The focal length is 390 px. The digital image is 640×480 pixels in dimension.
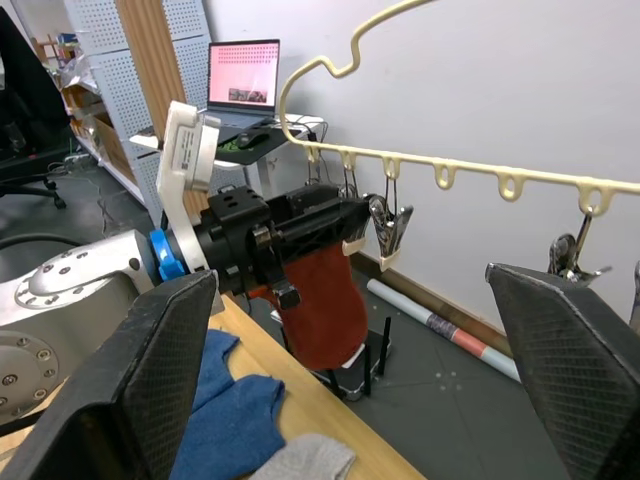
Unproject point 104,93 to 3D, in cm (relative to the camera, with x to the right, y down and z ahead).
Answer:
(-82.8, -55.6, 148.0)

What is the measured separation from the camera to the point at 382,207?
0.794 ft

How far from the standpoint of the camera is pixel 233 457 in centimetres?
33.1

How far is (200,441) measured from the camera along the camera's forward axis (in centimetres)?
34.5

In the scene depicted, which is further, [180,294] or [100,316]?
[100,316]

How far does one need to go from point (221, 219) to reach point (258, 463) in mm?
229

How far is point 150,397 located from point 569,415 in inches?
2.99

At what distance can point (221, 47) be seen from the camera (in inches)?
54.28

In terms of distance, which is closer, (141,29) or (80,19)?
(141,29)

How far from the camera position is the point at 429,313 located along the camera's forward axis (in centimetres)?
130.2

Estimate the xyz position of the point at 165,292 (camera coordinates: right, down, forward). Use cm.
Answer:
(-3.3, 1.1, 8.2)

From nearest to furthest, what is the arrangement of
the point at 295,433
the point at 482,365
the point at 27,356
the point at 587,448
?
the point at 587,448 < the point at 27,356 < the point at 295,433 < the point at 482,365

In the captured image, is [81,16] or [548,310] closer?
[548,310]

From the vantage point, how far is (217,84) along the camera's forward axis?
1421 millimetres

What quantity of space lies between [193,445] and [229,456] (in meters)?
0.036

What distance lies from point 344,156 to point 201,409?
277 mm

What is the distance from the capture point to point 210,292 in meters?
0.101

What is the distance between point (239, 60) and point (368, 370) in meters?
1.089

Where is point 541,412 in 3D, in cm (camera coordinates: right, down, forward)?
(4.6, 3.6, 8.2)

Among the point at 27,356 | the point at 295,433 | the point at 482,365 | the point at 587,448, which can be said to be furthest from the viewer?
the point at 482,365

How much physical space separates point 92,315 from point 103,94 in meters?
1.588

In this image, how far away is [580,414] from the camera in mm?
69

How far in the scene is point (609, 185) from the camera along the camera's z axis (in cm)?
15.7
